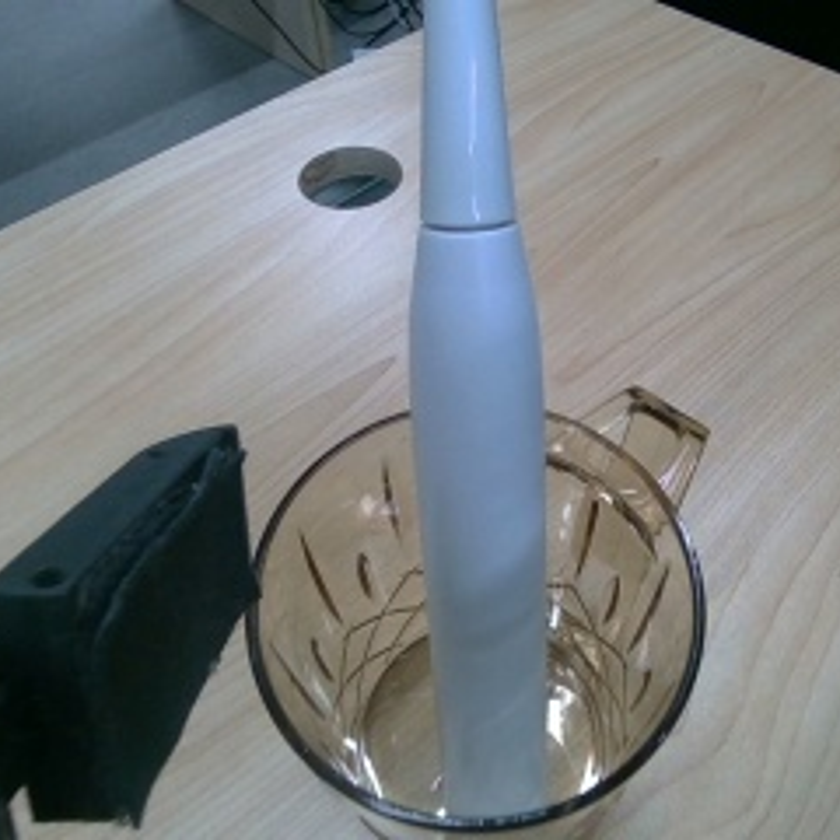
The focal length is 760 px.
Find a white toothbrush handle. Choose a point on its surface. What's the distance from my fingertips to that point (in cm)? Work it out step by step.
Where the fingertips would meet: at (537, 470), depth ~ 11.4 cm
White toothbrush handle: at (477, 456), depth ~ 13.0 cm
Forward = object depth - fingertip depth = 13.0 - 11.4 = 1.6 cm
Right of the fingertips ~ -0.9 cm
Down from the fingertips ~ -0.1 cm
Total distance = sqrt(forward**2 + right**2 + down**2) = sqrt(1.6**2 + (-0.9)**2 + (-0.1)**2) = 1.8 cm
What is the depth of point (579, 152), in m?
0.372
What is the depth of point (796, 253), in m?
0.326
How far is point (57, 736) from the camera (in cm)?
6.3
